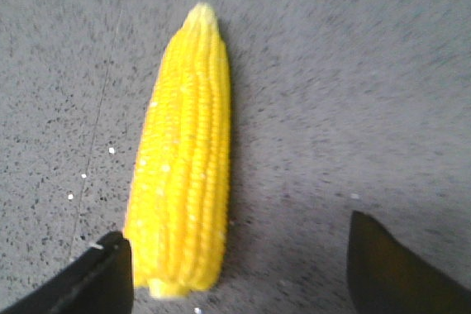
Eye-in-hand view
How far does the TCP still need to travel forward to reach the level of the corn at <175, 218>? approx. 2.7 in
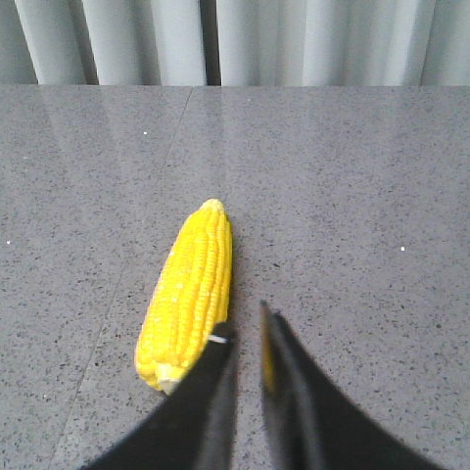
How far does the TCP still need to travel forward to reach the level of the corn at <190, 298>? approx. 6.5 in
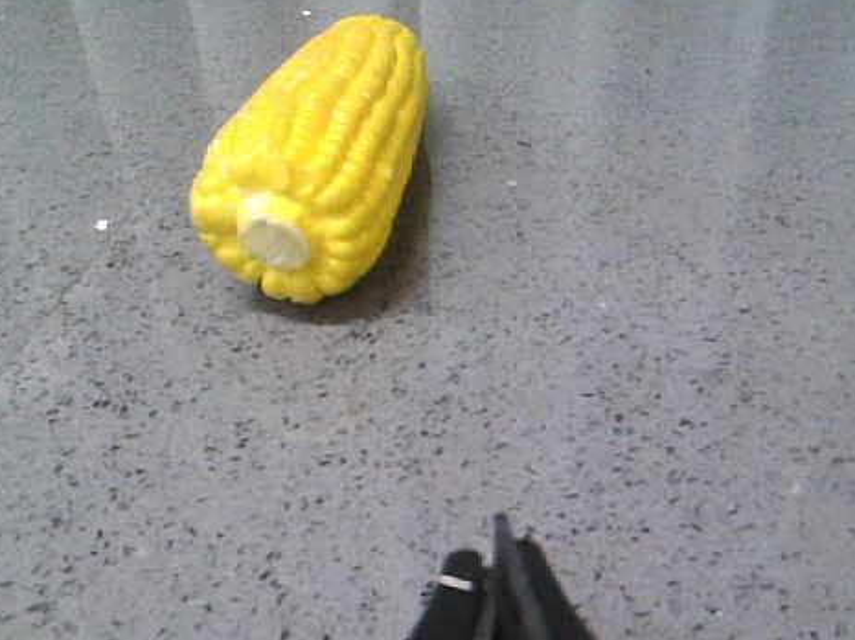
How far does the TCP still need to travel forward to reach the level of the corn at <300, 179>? approx. 4.9 in
